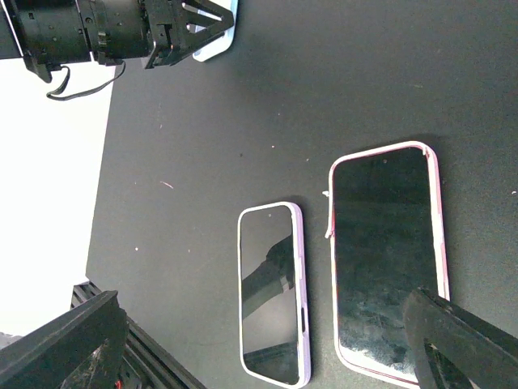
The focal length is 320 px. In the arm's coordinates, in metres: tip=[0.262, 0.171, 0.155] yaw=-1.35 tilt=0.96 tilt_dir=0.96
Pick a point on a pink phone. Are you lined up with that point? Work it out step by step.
Pink phone: at (386, 259)
Going straight down, the gripper lands at: (424, 281)
Error right in the image ≈ -0.023 m
Error up in the image ≈ 0.012 m
Image right, in the arm's axes = (cos(yaw), sin(yaw)) = (cos(-1.35), sin(-1.35)) = (0.219, -0.976)
Image up, in the arm's axes = (-sin(yaw), cos(yaw)) = (0.976, 0.219)
Move = error right × image right + error up × image up = -0.023 × (0.219, -0.976) + 0.012 × (0.976, 0.219) = (0.007, 0.025) m
Goal = tip + move = (0.262, 0.171) + (0.007, 0.025) = (0.269, 0.196) m
Length of the move = √(0.007² + 0.025²) = 0.026 m
Lined up (within 0.02 m)? 0.026 ≥ 0.02, so no
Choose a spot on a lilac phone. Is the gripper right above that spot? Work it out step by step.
Lilac phone: at (273, 292)
Going straight down, the gripper lands at: (424, 281)
Error right in the image ≈ -0.126 m
Error up in the image ≈ -0.016 m
Image right, in the arm's axes = (cos(yaw), sin(yaw)) = (cos(-1.35), sin(-1.35)) = (0.219, -0.976)
Image up, in the arm's axes = (-sin(yaw), cos(yaw)) = (0.976, 0.219)
Move = error right × image right + error up × image up = -0.126 × (0.219, -0.976) + (-0.016) × (0.976, 0.219) = (-0.043, 0.119) m
Goal = tip + move = (0.262, 0.171) + (-0.043, 0.119) = (0.219, 0.290) m
Length of the move = √((-0.043)² + 0.119²) = 0.127 m
Lined up (within 0.02 m)? 0.127 ≥ 0.02, so no
